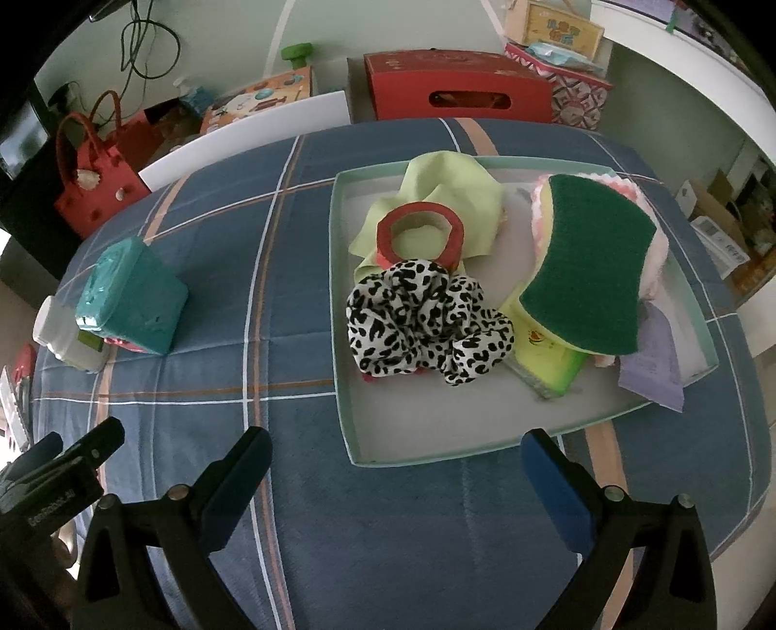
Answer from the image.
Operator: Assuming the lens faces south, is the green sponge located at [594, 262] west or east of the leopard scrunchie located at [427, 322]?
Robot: West
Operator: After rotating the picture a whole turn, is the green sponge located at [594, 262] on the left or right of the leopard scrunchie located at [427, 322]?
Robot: Right
